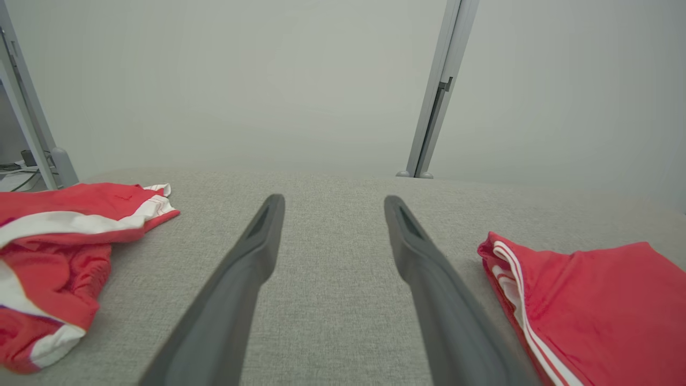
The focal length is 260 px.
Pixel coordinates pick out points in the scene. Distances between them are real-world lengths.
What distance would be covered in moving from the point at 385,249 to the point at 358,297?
0.07 meters

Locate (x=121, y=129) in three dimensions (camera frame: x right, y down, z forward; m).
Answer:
(-0.571, -0.148, 0.660)

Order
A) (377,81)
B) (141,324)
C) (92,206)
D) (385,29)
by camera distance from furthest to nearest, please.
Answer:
(377,81)
(385,29)
(92,206)
(141,324)

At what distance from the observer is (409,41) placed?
585mm

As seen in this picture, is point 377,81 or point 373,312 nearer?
point 373,312

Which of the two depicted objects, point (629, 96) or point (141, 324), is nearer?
point (141, 324)

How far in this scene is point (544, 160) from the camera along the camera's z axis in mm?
742

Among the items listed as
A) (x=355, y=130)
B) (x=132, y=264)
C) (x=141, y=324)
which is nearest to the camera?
(x=141, y=324)

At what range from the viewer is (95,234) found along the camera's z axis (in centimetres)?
20.0

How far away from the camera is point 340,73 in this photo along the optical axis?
61.5 cm

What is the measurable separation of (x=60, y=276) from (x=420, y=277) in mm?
246

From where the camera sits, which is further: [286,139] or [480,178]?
[480,178]

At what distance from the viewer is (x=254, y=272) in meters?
0.07

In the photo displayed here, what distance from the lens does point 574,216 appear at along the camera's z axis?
37.4 centimetres

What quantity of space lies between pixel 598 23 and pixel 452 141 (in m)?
0.41

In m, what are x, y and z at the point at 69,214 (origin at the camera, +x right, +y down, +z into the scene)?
(-0.223, 0.023, 0.204)

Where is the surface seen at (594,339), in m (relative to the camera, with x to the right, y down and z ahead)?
(0.181, 0.110, 0.176)

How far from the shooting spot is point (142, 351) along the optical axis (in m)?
0.17

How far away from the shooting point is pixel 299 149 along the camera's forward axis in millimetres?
707

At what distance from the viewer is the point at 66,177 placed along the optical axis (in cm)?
70.7

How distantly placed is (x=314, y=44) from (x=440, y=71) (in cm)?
30.4

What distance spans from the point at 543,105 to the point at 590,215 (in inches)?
15.93

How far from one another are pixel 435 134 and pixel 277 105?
421 mm
